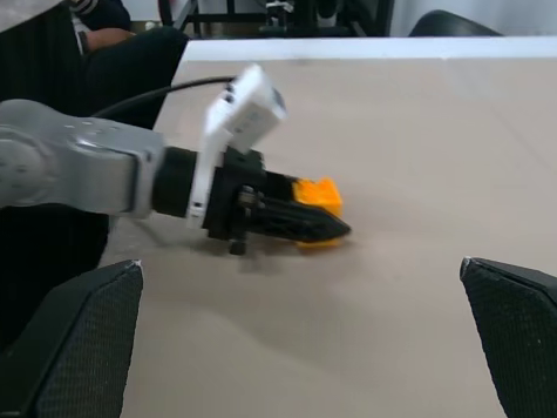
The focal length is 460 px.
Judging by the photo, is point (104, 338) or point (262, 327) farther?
point (262, 327)

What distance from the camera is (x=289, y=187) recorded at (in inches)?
13.22

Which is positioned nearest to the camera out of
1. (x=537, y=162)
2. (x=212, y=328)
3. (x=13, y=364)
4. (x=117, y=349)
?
(x=13, y=364)

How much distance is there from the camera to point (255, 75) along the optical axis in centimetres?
27.9

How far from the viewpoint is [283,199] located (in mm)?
332

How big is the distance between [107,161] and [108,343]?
0.225 meters

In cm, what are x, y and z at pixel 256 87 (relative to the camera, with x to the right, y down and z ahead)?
(-1.3, -7.0, 27.1)

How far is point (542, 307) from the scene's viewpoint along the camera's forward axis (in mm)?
76

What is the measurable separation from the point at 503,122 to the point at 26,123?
0.476m

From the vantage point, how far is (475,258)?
0.320ft

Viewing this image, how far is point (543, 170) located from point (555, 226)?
0.090 m

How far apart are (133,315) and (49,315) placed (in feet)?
0.072

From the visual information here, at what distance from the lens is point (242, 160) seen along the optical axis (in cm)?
30.3

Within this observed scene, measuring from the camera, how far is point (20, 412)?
53mm

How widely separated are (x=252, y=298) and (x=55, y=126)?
16.6cm

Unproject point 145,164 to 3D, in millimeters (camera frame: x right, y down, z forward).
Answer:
(-84, -28, 292)

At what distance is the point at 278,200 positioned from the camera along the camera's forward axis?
0.319 metres

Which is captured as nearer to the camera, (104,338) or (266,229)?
(104,338)

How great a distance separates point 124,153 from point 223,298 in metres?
0.112

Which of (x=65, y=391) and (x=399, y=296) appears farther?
(x=399, y=296)

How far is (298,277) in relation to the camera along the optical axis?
31.6cm

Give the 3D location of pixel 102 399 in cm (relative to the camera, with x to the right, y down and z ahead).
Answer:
(-2.9, 3.1, 7.3)

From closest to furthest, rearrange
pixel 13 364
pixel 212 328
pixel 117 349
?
pixel 13 364, pixel 117 349, pixel 212 328
